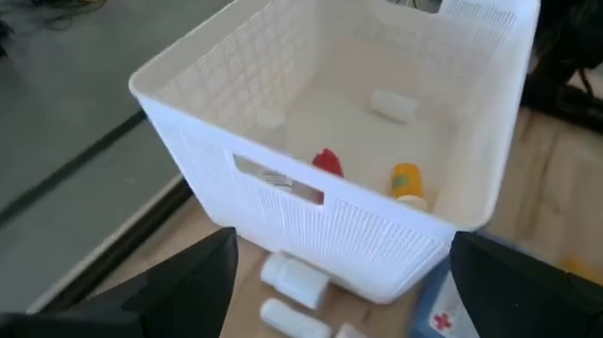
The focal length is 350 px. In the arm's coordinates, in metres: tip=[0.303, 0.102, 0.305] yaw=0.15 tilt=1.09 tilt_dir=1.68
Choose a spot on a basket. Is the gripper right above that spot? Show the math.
Basket: at (287, 201)
Where the gripper would land: below the image
Error right in the image ≈ -0.022 m
Error up in the image ≈ 0.123 m
Image right, in the arm's axes = (cos(yaw), sin(yaw)) = (cos(0.15), sin(0.15)) = (0.989, 0.149)
Image up, in the arm's axes = (-sin(yaw), cos(yaw)) = (-0.149, 0.989)
Move = error right × image right + error up × image up = -0.022 × (0.989, 0.149) + 0.123 × (-0.149, 0.989) = (-0.040, 0.118) m
New position = tip + move = (0.303, 0.102) + (-0.040, 0.118) = (0.263, 0.220) m
Length of the move = √((-0.040)² + 0.118²) = 0.125 m
Lined up (within 0.02 m)? 0.125 ≥ 0.02, so no
